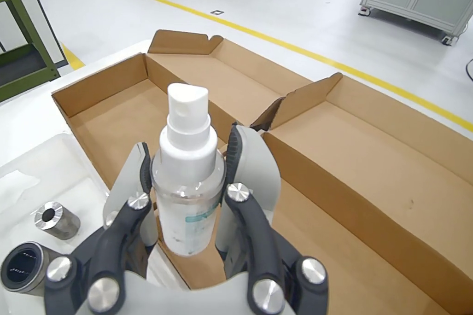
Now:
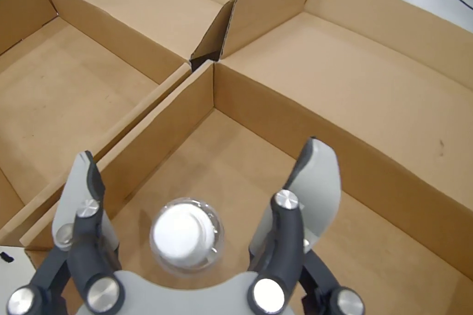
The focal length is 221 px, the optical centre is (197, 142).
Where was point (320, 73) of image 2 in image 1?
[332, 146]
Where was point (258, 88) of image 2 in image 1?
[292, 151]
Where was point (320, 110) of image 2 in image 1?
[330, 169]
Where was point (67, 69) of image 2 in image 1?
[155, 117]
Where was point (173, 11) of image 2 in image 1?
[234, 90]
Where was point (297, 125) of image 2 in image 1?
[315, 177]
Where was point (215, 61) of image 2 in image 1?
[265, 130]
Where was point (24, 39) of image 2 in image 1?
[122, 90]
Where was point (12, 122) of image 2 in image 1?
[114, 147]
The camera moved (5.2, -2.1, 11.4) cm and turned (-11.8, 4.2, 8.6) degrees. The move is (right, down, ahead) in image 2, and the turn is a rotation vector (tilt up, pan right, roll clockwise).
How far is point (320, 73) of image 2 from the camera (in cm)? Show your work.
In image 1: (332, 146)
Lens distortion: too large to triangulate
Depth by eye ≈ 20.1 cm
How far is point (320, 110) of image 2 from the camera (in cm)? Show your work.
In image 1: (330, 169)
Lens distortion: too large to triangulate
Depth by eye ≈ 17.0 cm
